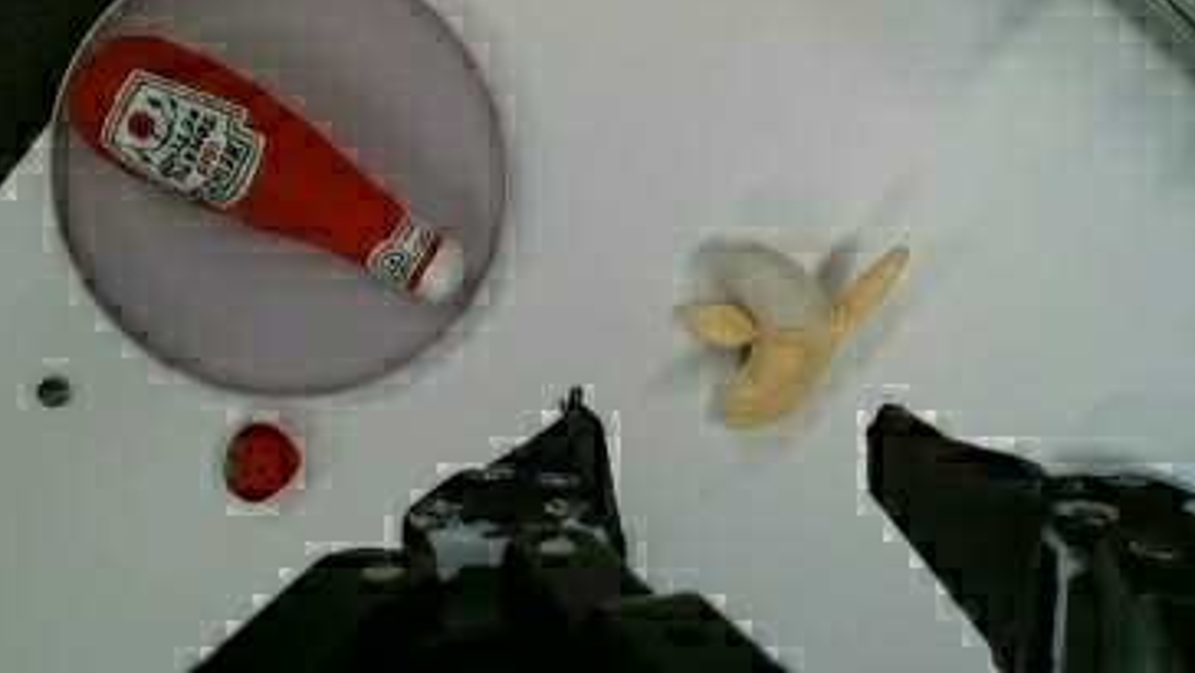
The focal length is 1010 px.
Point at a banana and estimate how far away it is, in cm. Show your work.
Pixel: (776, 336)
Endpoints: (787, 414), (793, 259)
Span in the image = √((793 - 787)² + (414 - 259)²) = 155 px
Real span ≈ 8.9 cm
Depth = focal length × real span / span in the image = 1010 × 8.9 / 155 = 58.0 cm
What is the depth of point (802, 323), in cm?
56.8
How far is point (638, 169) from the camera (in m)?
0.59
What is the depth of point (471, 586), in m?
0.11
